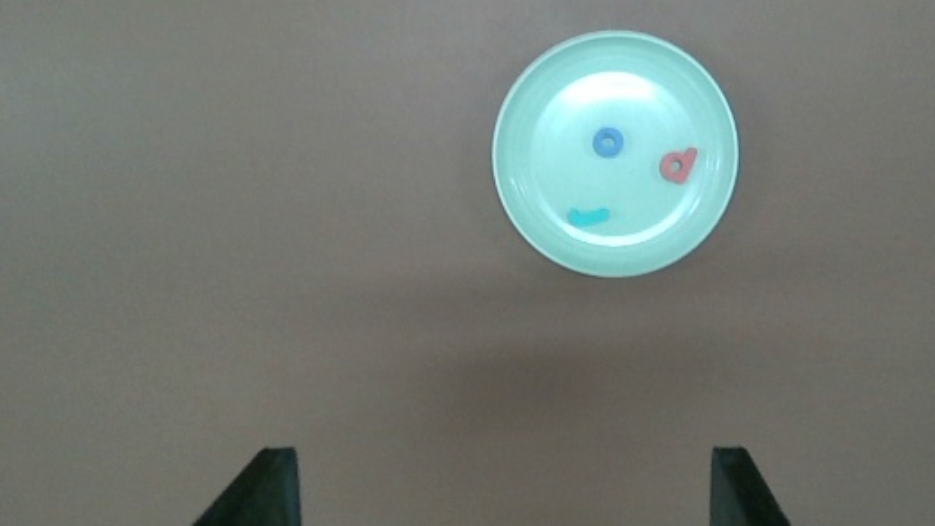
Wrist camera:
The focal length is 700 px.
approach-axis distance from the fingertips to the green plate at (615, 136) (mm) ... 424
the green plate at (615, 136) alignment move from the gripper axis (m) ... 0.06 right; 0.08 up
